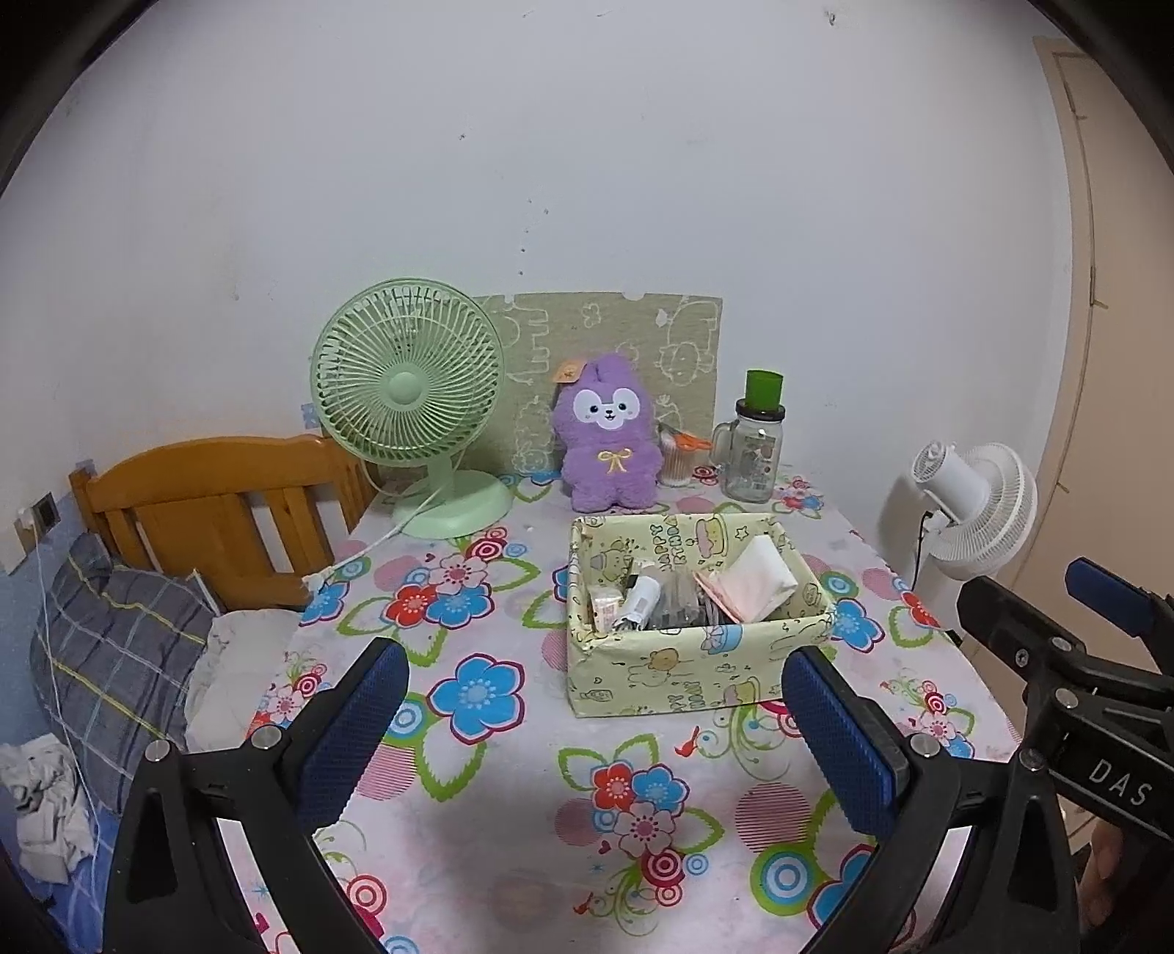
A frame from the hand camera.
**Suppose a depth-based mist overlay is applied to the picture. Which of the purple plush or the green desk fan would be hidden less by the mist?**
the green desk fan

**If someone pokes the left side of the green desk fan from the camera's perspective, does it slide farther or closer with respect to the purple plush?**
closer

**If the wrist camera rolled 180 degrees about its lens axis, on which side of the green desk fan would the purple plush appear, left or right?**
left

